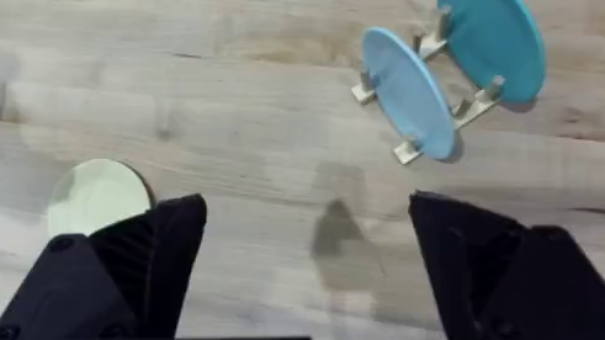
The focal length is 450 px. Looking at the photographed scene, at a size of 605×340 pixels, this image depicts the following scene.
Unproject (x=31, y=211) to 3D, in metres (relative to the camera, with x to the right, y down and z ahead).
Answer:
(-0.288, 0.044, 0.479)

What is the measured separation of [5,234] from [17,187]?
0.051m

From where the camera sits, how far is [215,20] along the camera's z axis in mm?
458

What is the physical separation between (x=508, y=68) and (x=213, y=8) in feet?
0.942

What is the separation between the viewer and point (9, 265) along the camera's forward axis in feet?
1.569

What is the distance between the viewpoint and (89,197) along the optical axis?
46.7 cm

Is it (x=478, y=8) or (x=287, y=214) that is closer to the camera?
(x=478, y=8)

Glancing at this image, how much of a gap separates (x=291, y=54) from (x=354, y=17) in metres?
0.069

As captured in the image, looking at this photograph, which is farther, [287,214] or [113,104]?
[113,104]

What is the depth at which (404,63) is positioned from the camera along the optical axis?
31.7 centimetres

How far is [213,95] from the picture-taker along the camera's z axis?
45.1 centimetres

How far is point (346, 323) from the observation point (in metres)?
0.404

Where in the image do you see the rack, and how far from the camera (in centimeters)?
(478, 97), 38.3 centimeters

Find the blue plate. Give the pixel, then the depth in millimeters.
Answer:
[409,90], 337 millimeters

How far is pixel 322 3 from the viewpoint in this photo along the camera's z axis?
1.436ft

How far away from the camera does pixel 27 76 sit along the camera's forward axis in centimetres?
49.7

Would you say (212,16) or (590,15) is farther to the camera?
(212,16)

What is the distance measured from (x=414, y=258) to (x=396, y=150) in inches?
3.80

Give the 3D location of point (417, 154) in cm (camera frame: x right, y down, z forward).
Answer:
(9.9, -1.3, 39.1)
